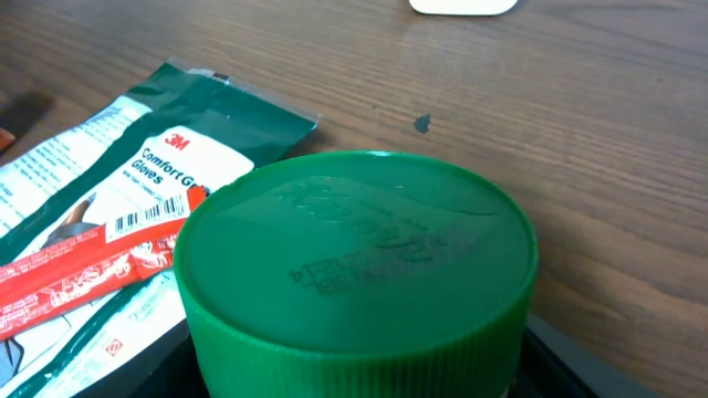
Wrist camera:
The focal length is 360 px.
Less than 5 inches from the camera: is that where pixel (667, 70) is? Answer yes or no. no
What depth would a depth sensor at the camera report for pixel (422, 137) in inches? 8.5 inches
Are the camera and pixel (341, 187) separated by more than 2 inches? Answer yes or no. yes
Estimate how far from the lens pixel (61, 30) is. Answer in inches. 11.1 inches
distance from camera to pixel (648, 132) in inches? 8.6 inches
How far does the camera sit from pixel (653, 331) in inches? 6.1 inches
